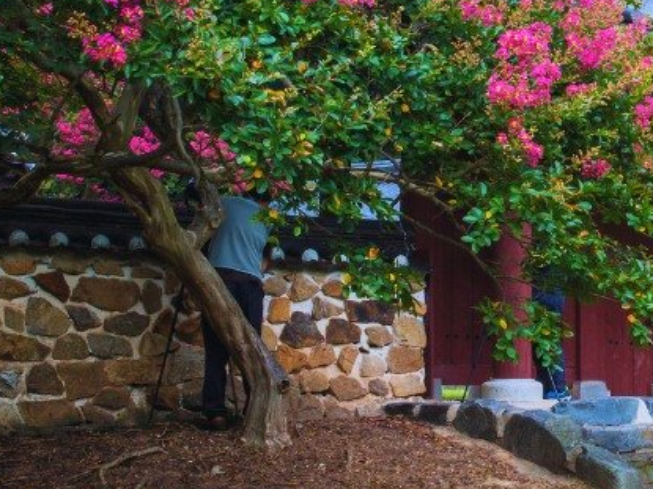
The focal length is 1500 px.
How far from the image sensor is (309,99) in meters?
6.37

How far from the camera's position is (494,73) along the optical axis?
6800mm

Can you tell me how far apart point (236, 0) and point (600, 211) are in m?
2.26

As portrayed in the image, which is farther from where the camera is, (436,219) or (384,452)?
(436,219)

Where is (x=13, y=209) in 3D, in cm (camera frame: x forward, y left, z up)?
(1010, 196, 23)

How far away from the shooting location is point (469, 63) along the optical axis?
22.3ft

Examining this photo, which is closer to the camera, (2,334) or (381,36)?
(381,36)

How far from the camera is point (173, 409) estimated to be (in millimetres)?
10516

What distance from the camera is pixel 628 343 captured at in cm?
1289

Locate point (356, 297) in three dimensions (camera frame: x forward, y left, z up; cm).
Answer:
(1158, -24, -40)

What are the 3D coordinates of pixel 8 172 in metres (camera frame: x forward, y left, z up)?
(8.96, 1.77, 0.42)

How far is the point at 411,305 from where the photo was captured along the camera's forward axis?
23.9 ft

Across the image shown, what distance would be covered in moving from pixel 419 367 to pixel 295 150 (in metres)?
5.69

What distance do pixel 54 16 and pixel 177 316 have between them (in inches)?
177

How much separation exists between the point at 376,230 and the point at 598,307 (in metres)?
2.39

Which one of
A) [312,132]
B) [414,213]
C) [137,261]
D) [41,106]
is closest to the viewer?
[312,132]

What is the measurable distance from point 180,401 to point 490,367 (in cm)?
284

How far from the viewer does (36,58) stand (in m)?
6.55

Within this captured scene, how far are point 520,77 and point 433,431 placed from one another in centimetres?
420

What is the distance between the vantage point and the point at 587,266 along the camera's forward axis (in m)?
7.21

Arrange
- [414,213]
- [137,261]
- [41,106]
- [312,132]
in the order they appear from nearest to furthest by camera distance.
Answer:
[312,132] < [41,106] < [137,261] < [414,213]

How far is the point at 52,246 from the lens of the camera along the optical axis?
10.3 meters

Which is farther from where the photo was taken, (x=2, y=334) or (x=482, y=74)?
(x=2, y=334)
